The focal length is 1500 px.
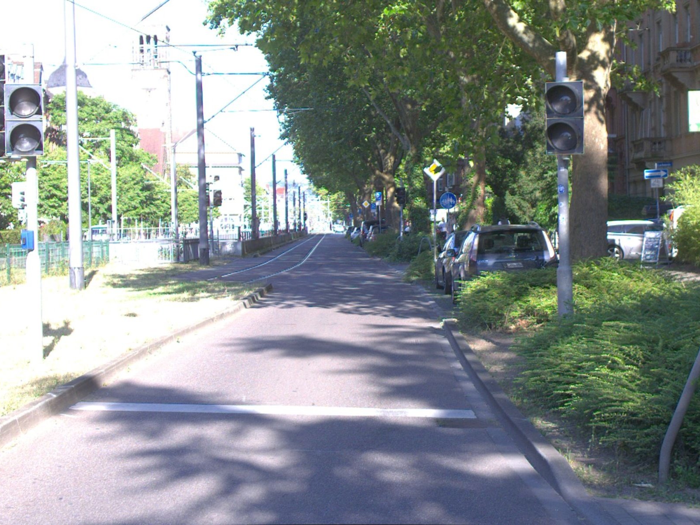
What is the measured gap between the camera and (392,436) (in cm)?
1073

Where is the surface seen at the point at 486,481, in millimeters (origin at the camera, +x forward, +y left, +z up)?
(9015, -823, -1309)

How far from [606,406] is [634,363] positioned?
38.3 inches

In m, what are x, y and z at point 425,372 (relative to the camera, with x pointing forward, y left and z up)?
(15.29, -0.77, -1.11)

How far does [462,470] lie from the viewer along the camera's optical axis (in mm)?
9432

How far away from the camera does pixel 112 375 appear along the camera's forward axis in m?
13.9

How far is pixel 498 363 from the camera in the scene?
1529 centimetres

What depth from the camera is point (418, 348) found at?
1753cm

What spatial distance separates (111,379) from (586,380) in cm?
450

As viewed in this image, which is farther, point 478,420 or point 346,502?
point 478,420

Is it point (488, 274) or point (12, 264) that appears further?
point (12, 264)

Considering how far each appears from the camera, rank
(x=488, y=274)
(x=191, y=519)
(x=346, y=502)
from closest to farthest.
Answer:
(x=191, y=519), (x=346, y=502), (x=488, y=274)

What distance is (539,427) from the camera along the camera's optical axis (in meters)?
10.7

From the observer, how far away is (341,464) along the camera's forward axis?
9625mm

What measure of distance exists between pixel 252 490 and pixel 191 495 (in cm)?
42

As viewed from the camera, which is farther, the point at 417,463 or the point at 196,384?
the point at 196,384

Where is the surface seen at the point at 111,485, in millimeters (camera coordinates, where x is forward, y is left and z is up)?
(8659, 1378, -1282)

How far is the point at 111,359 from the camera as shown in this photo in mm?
14526

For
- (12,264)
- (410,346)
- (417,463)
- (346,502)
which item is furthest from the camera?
(12,264)

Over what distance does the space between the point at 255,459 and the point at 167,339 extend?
7891 millimetres

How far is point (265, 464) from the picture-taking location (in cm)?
953

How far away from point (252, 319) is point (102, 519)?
14335 mm

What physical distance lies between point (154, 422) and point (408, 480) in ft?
9.50
